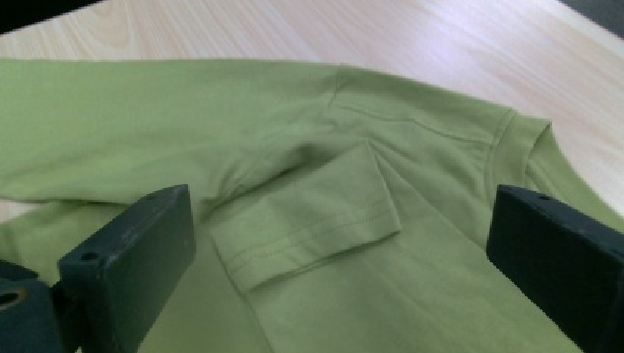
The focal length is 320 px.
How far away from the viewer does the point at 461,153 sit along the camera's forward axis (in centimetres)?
21.2

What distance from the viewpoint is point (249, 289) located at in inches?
6.76

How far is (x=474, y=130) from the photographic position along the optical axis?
0.217m

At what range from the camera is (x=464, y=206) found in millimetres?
194

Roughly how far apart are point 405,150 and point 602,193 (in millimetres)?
123

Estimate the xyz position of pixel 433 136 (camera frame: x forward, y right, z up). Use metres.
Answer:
(0.218, 0.083, 0.027)

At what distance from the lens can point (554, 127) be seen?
22.1 cm

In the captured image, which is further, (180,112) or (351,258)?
(180,112)

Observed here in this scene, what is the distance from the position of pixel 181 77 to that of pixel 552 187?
267 mm

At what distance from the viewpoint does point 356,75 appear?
0.239 m

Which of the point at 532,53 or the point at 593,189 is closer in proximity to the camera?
the point at 593,189

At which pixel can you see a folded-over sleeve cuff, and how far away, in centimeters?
(309, 221), 19.0 centimeters

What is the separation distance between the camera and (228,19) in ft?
0.908

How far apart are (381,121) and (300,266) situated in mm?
115

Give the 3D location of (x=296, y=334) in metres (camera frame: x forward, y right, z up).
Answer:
(0.160, -0.008, -0.080)

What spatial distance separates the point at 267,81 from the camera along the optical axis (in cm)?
24.1

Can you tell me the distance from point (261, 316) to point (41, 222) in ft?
0.478

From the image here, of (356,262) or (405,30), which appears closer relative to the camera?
(356,262)
